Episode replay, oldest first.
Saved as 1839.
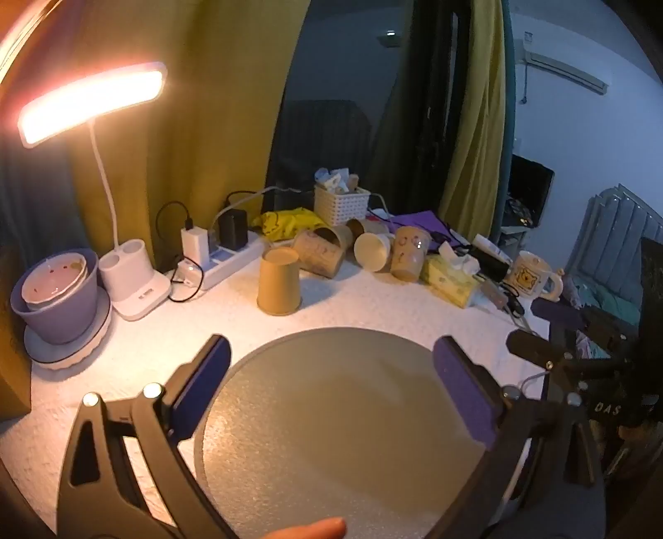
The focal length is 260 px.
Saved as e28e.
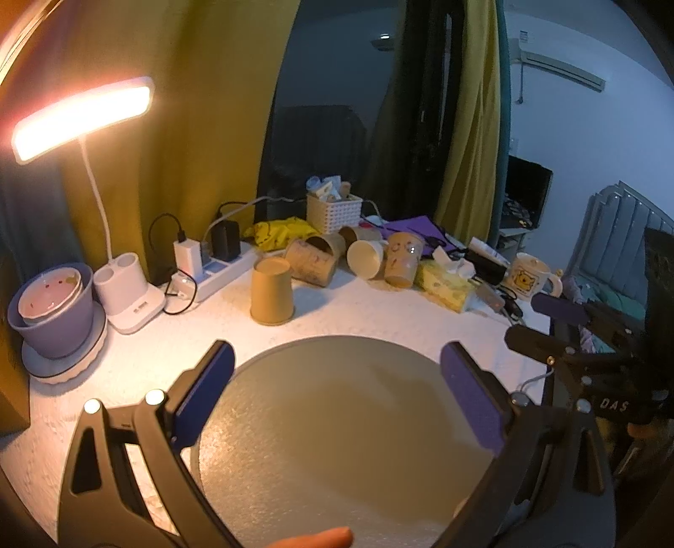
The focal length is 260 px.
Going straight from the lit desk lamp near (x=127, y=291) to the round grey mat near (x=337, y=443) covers 14.2 in.
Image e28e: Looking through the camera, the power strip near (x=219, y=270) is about 16.3 in away.
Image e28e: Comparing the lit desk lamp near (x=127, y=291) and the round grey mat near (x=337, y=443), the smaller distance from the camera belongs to the round grey mat.
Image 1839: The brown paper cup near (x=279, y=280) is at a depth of 13.0 in.
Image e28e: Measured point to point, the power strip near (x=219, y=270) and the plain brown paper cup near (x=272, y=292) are 5.6 in apart.
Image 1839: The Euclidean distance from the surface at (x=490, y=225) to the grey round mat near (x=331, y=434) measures 47.8 in.
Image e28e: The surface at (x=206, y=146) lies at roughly 13.4 in from the camera.
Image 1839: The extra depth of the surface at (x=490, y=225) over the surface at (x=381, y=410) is 32.2 in.
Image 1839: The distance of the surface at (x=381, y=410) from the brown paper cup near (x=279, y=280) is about 8.1 in.
